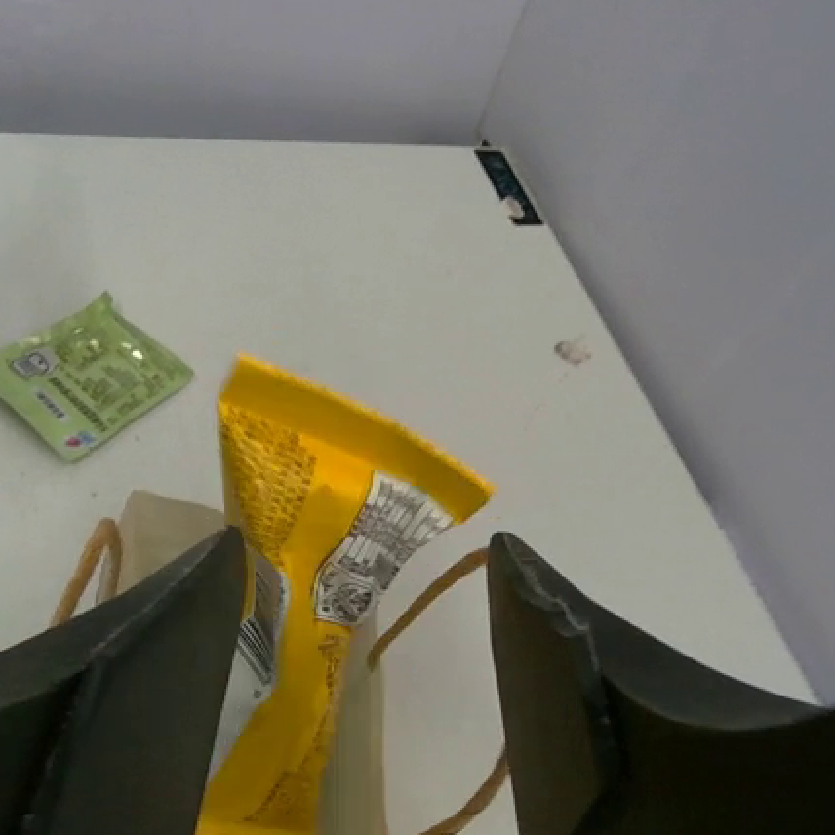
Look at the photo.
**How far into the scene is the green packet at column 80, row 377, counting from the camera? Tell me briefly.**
The z-distance from the camera to the green packet at column 80, row 377 is 19 in.

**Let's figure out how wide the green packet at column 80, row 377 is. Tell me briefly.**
Edge to edge, the green packet at column 80, row 377 spans 4 in.

